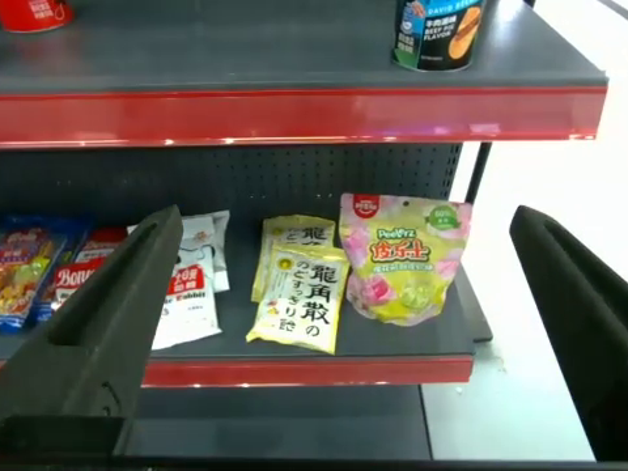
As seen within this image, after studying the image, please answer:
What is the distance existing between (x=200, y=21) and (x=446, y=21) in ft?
0.86

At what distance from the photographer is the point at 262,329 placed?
65.3 cm

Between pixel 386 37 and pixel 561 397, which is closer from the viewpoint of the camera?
pixel 386 37

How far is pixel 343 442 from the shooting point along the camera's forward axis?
1027mm

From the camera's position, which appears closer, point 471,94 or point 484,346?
point 471,94

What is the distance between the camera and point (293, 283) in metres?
0.72

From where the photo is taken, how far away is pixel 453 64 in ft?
1.20

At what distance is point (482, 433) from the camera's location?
113.7 cm

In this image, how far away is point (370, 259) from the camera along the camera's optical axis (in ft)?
2.10

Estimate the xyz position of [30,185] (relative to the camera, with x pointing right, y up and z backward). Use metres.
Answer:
(-0.521, 0.093, -0.778)

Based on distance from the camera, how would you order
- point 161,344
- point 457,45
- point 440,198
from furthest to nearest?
point 440,198, point 161,344, point 457,45

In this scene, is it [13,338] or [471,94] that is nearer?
[471,94]

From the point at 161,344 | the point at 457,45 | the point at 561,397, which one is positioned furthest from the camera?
the point at 561,397

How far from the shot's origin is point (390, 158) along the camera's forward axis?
0.79m

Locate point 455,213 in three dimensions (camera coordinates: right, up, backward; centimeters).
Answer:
(19.6, 3.0, -59.8)

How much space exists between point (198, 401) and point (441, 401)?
0.66 meters

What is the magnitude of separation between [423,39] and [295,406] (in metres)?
0.94

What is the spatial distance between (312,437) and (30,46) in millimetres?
953

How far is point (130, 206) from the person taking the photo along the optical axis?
32.02 inches

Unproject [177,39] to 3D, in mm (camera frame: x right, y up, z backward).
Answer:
(-135, 193, -419)

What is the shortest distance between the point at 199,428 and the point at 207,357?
19.53 inches

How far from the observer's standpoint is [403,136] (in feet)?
1.26

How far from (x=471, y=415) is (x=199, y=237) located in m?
0.90
